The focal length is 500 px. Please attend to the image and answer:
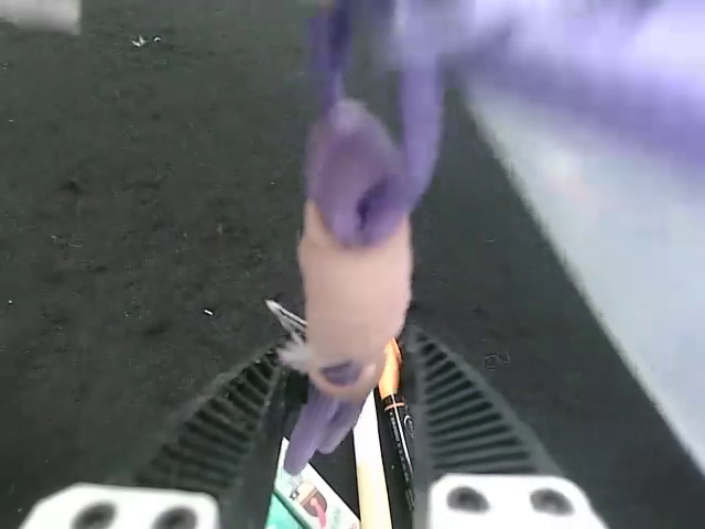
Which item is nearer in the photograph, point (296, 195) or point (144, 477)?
point (144, 477)

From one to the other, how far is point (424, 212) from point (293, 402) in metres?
0.216

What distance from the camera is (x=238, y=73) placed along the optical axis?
1.146 ft

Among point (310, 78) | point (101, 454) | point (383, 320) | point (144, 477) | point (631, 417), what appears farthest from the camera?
point (310, 78)

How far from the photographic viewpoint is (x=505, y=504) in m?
0.072

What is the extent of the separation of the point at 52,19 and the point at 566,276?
375 millimetres

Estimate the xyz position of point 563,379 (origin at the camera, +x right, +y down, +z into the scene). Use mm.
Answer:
(113, 63, 262)

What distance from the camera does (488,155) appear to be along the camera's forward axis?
0.360 m

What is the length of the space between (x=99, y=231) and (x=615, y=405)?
0.277 m

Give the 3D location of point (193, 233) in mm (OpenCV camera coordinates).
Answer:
(-81, -14, 265)

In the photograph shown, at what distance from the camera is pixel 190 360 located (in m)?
0.224

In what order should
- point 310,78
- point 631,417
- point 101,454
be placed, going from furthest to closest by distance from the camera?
point 310,78, point 631,417, point 101,454

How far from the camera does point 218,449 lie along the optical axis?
87 mm

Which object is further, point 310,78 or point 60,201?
point 310,78

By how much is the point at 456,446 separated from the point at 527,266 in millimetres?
238

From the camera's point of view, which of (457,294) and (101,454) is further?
(457,294)

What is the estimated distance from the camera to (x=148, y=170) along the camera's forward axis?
281 millimetres

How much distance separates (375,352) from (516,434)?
1.32 inches

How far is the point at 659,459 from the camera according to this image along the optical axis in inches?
9.69

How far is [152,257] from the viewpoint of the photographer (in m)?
0.250

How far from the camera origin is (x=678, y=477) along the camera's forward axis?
0.242 metres

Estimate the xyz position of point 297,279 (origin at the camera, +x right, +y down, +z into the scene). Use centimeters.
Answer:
(-2.5, 1.1, 26.3)

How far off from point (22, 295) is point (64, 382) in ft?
0.157
